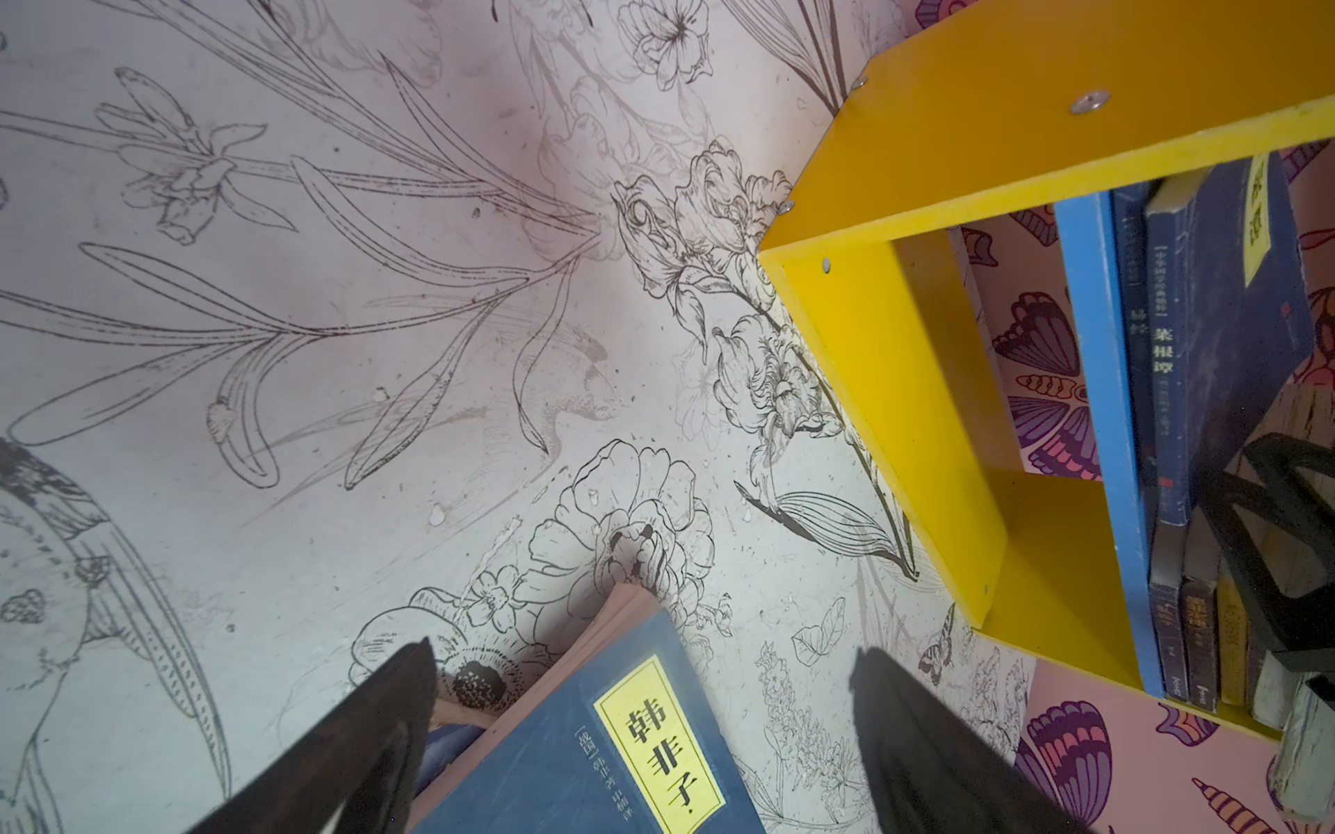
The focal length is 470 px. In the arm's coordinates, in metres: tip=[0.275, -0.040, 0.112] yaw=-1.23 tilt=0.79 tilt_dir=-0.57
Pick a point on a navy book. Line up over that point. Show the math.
Navy book: at (1198, 314)
Spot straight below the gripper: (460, 548)
Offset right in the image ≈ 0.256 m
Offset up in the image ≈ 0.087 m
Image right, in the arm's axes = (cos(yaw), sin(yaw)) = (cos(-1.23), sin(-1.23)) = (0.334, -0.942)
Image up, in the arm's axes = (-sin(yaw), cos(yaw)) = (0.942, 0.334)
Move = offset right × image right + offset up × image up = 0.256 × (0.334, -0.942) + 0.087 × (0.942, 0.334) = (0.167, -0.212) m
Goal = tip + move = (0.275, -0.040) + (0.167, -0.212) = (0.442, -0.252) m
Distance to move = √(0.167² + (-0.212)²) = 0.270 m
Lined up to begin with (within 0.02 m)? 0.270 ≥ 0.02, so no
